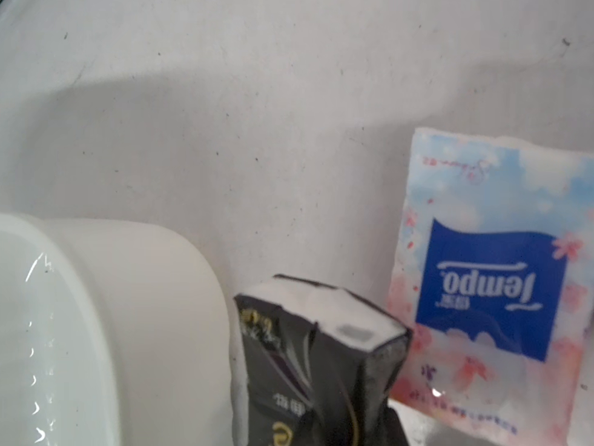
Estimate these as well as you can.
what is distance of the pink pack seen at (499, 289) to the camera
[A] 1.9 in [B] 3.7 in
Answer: B
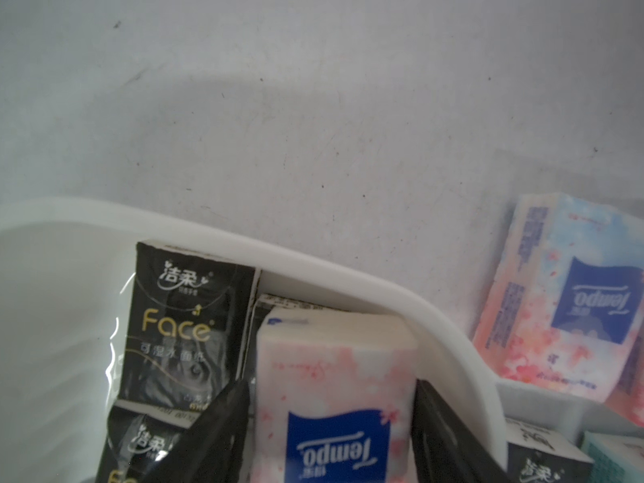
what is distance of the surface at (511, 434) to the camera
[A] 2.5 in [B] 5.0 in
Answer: B
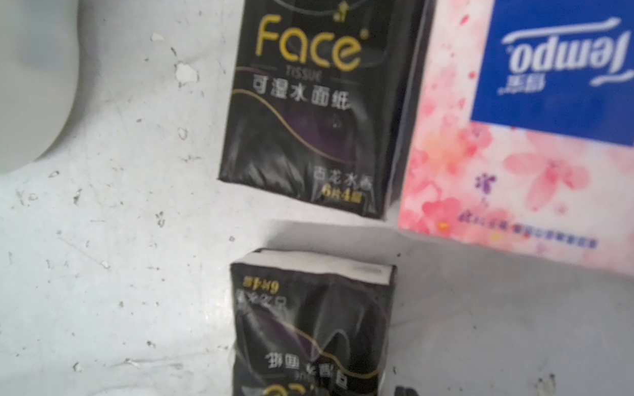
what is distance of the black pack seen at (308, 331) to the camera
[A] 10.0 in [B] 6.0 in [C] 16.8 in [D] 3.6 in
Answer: D
